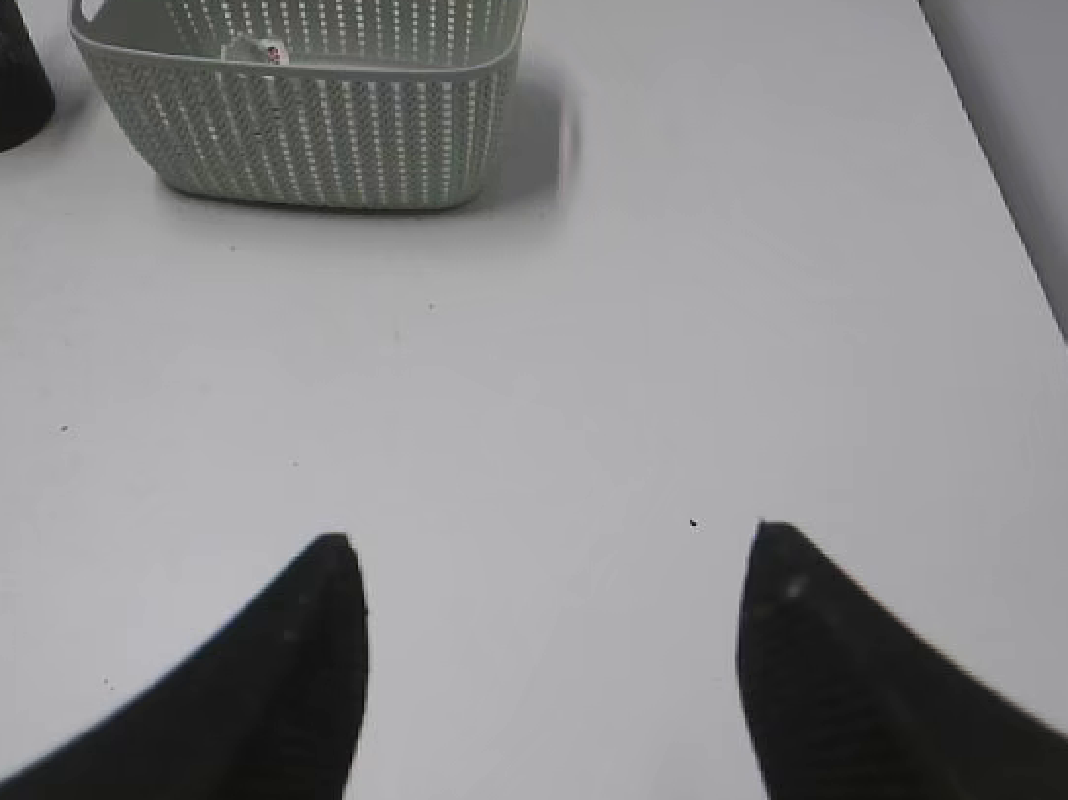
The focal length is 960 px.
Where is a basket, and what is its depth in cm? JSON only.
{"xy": [376, 112], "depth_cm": 43.0}
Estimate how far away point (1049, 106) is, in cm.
54.7
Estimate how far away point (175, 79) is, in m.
0.421
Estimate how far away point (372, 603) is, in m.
0.361
